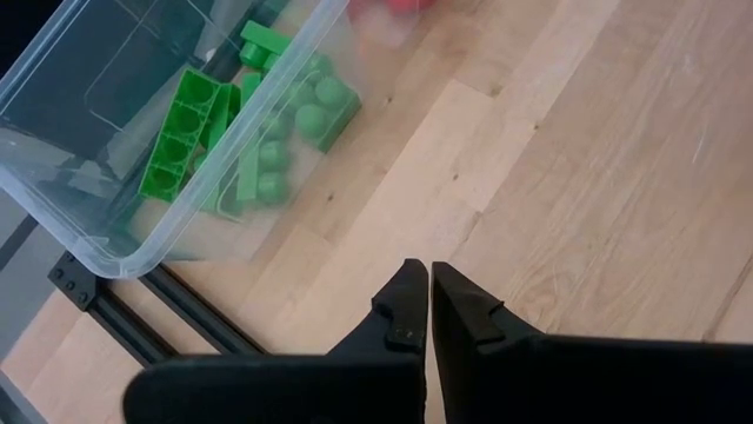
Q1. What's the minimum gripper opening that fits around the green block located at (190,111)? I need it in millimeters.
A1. 36 mm

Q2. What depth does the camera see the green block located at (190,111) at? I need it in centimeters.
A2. 35.8 cm

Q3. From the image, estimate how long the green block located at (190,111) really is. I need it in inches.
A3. 5.1 in

